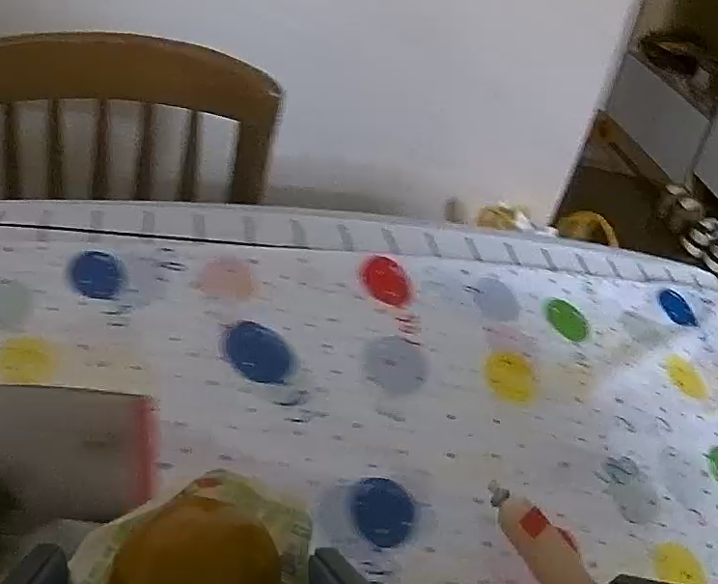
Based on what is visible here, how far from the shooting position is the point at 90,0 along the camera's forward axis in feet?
3.234

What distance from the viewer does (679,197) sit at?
2.473m

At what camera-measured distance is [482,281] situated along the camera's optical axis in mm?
574

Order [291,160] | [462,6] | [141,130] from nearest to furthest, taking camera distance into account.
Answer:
[141,130]
[462,6]
[291,160]

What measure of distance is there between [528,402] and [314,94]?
84.4cm

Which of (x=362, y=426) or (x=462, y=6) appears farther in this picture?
(x=462, y=6)

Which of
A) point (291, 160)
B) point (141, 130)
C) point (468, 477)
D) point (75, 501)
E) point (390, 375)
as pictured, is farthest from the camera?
point (291, 160)

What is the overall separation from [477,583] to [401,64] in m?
0.997

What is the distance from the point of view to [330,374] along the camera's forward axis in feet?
1.484

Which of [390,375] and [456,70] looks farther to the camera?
[456,70]

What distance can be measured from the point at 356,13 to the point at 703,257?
69.24 inches

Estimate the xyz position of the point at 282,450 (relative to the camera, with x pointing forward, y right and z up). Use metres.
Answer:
(0.396, -0.042, -0.088)

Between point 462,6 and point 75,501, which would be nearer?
point 75,501

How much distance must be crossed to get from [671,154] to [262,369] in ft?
8.651

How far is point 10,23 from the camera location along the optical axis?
966 mm

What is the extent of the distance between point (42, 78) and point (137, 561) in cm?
71.3

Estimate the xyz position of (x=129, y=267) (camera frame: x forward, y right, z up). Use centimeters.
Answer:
(48.1, -15.7, 1.8)

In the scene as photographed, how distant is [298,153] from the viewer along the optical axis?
126.6 cm

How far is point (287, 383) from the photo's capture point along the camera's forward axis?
43.7 centimetres

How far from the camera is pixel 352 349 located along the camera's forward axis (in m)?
0.475

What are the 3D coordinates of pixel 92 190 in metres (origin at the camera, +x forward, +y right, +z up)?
(0.831, -0.319, 0.130)

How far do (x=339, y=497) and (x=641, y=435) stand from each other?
243 millimetres

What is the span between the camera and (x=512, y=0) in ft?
3.811
